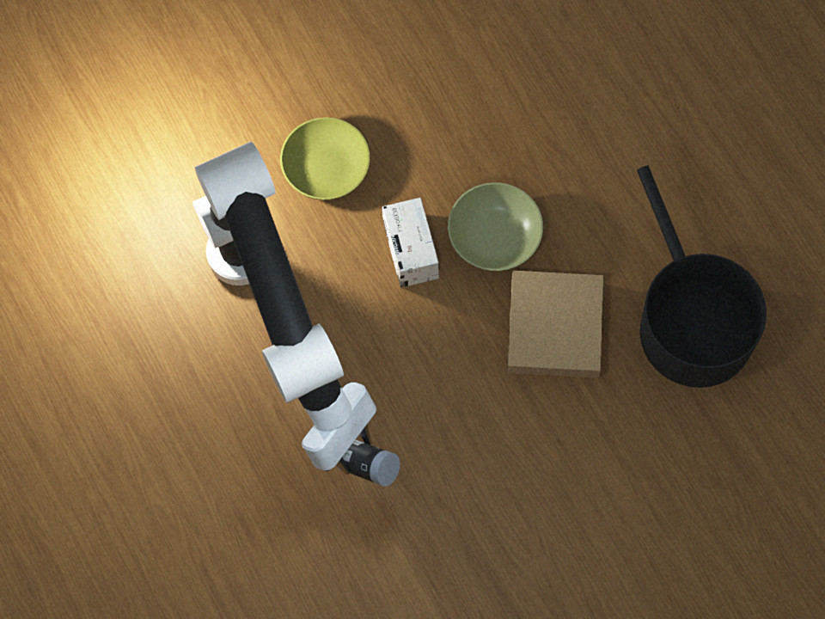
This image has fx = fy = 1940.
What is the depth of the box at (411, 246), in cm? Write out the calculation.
Physical size ≈ 14.1 cm
Edges: (400, 202), (421, 282)
Size in pixels = √((421 − 400)² + (282 − 202)²) = 83 px
Depth = focal length × physical size ÷ size in pixels = 1940 × 14.1 ÷ 83 = 329.6 cm
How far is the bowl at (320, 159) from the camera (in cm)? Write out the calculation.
Physical size ≈ 15.5 cm
Edges: (280, 159), (369, 159)
Size in pixels = 369 − 280 = 89 px
Depth = focal length × physical size ÷ size in pixels = 1940 × 15.5 ÷ 89 = 337.9 cm
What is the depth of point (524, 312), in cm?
326.9
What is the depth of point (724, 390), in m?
3.260
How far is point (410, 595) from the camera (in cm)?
314.8
